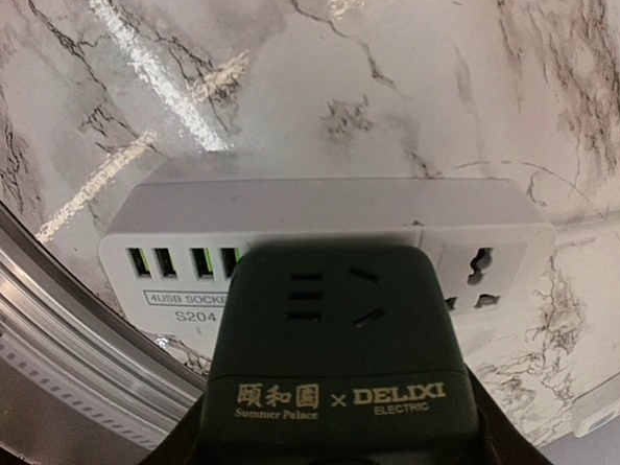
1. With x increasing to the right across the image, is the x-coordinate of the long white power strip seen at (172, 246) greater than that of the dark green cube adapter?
no
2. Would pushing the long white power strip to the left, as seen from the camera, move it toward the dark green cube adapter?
no
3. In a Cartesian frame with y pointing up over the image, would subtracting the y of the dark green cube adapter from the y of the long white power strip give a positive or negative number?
positive
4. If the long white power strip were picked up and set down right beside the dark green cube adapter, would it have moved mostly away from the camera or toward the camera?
toward the camera
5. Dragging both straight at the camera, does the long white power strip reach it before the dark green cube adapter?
no
